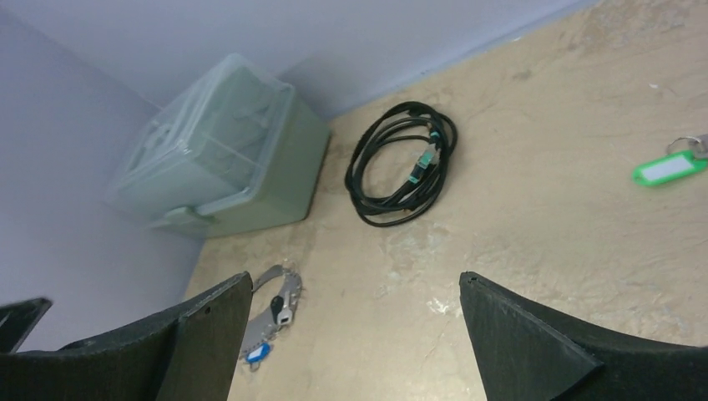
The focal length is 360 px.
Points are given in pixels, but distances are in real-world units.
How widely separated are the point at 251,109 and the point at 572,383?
0.53 m

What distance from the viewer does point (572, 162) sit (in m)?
0.34

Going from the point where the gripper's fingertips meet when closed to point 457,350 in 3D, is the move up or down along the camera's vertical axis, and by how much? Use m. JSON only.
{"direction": "down", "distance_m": 0.109}

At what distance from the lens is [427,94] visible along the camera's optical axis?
0.53 meters

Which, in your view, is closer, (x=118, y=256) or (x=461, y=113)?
(x=461, y=113)

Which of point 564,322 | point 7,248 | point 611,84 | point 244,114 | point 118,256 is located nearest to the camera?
point 564,322

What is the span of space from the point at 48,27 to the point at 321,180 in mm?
595

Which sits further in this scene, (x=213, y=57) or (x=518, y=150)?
(x=213, y=57)

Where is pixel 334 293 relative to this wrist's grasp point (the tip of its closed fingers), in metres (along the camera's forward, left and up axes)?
(0.328, 0.033, -0.089)

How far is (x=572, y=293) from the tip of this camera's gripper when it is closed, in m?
0.23

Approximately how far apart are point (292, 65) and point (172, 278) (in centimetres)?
52.6

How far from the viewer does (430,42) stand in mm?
540

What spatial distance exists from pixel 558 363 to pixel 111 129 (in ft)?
2.95

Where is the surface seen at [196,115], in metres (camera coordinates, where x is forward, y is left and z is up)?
(0.486, 0.221, 0.121)

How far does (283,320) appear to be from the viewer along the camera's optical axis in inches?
20.18

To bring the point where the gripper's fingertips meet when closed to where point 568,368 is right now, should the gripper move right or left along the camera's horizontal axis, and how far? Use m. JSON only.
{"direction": "right", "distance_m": 0.045}

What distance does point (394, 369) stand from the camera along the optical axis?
1.214 feet

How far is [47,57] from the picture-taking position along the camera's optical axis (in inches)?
27.09

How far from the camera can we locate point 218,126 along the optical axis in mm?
488

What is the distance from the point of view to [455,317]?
1.154 feet

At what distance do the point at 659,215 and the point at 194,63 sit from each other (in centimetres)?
72.9

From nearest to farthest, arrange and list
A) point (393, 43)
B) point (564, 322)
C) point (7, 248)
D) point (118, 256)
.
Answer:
1. point (564, 322)
2. point (393, 43)
3. point (7, 248)
4. point (118, 256)

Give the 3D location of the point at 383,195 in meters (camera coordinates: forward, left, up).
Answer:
(0.495, -0.031, 0.013)

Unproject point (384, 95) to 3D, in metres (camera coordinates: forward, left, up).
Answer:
(0.607, -0.040, 0.184)

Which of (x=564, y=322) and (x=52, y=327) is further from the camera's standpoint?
(x=52, y=327)

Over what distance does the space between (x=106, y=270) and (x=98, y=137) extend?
27.0 centimetres

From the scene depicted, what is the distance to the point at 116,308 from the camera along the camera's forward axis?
0.71 m
